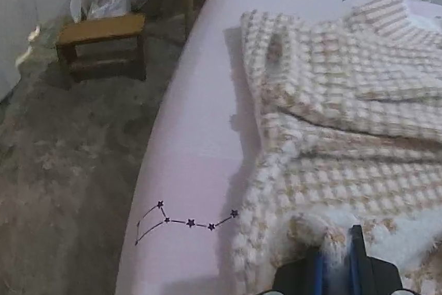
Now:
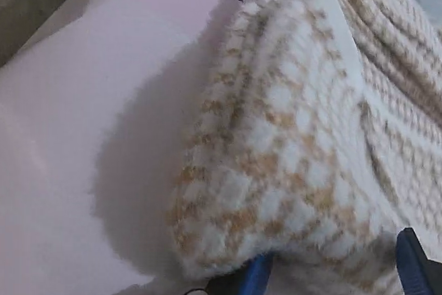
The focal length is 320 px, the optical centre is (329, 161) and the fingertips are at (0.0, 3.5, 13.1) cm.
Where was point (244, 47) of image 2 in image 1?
[248, 289]
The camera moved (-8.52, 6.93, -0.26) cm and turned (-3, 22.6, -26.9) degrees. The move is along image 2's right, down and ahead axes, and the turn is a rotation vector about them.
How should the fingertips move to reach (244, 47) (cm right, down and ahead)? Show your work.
Match in image 1: (248, 289)
Lens distortion: noticeable, but triangulation still works here
Without the rotation = (248, 289) rotated by (3, -22.6, 26.9) degrees = (35, 204)
Shift in x = 35 - 244 = -209 px
Pixels from centre = 35 - 329 = -294 px
Depth = (focal length × move right - pixels from centre × move ahead) / shift = (320 × (-8.52) - (-294) × (-0.26)) / (-209) = (-2726.4 - 76.44) / (-209) = -2802.84 / (-209) = 13.4 cm
Right of the camera ≈ -3.8 cm
Down from the camera ≈ -5.2 cm
Offset = (right, down, depth) - fingertips = (-3.8, -5.2, 13.4) - (0.0, 3.5, 13.1) = (-3.8, -8.7, 0.3) cm
Between the fingers? no
